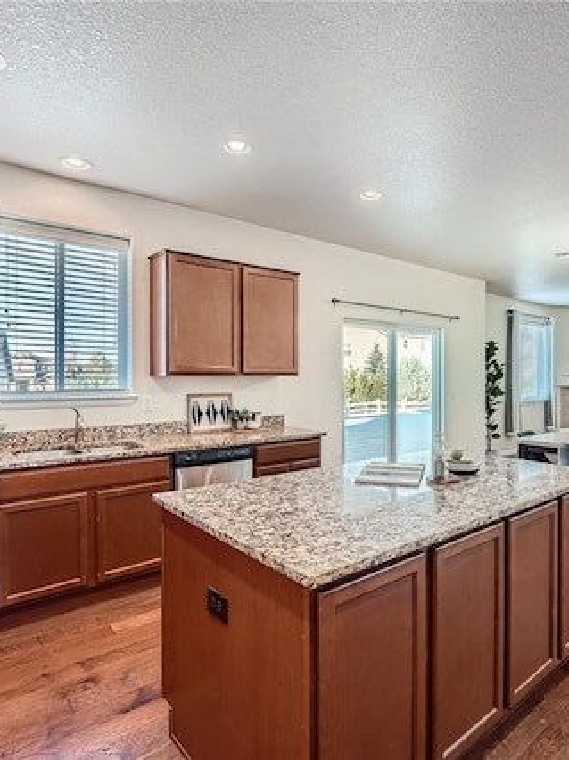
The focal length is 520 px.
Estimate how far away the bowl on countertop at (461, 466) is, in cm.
240.6
